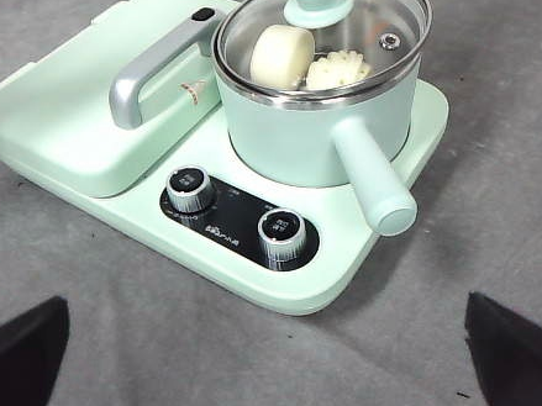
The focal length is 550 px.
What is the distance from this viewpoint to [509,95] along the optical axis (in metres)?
0.55

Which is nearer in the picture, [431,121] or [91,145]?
[91,145]

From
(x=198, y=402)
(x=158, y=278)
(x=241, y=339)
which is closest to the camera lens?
(x=198, y=402)

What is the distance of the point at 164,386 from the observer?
39.5cm

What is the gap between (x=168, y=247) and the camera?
1.362 feet

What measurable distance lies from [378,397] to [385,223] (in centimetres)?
12.5

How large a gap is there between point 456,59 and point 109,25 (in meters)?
0.36

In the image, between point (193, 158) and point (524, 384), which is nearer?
point (524, 384)

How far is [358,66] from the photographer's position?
41.1 cm

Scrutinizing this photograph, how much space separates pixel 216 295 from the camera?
437mm

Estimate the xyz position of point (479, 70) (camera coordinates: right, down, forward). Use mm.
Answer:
(219, -139, 582)

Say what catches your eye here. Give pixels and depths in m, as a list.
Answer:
- smooth roll (280,56): 0.432 m
- ridged bun (337,70): 0.414 m

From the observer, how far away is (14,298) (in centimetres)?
45.5

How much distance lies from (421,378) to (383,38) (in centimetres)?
23.2

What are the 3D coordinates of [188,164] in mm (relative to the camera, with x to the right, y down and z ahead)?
(-68, -32, 455)

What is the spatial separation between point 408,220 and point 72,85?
31.8 cm

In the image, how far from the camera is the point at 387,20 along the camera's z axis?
1.307 feet

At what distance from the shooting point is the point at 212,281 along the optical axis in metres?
0.45
